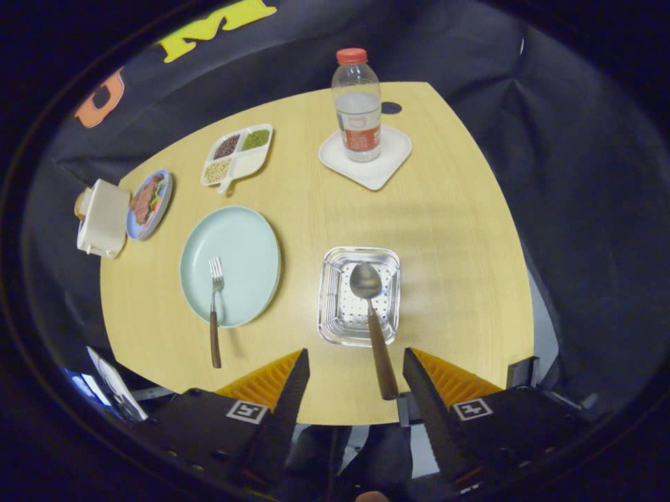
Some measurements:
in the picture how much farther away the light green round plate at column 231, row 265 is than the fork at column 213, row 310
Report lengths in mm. about 46 mm
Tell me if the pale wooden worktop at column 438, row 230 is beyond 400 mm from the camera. no
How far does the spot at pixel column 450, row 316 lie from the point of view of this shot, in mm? about 256 mm
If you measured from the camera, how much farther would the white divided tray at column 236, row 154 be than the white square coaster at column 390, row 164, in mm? about 62 mm
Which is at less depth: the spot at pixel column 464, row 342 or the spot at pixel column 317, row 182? the spot at pixel column 464, row 342
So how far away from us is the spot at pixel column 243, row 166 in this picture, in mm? about 380 mm
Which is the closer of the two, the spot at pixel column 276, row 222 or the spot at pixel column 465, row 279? the spot at pixel column 465, row 279
